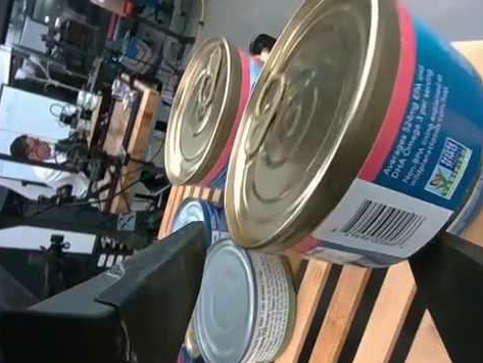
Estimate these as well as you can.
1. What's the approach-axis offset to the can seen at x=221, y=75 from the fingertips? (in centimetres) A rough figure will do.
9 cm along the approach axis.
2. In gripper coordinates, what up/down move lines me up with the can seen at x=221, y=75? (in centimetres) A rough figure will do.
Move the gripper 5 cm up.
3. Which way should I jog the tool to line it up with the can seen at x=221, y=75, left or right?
Confirmed: left.
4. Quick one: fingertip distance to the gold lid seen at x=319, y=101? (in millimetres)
Something like 48 mm.
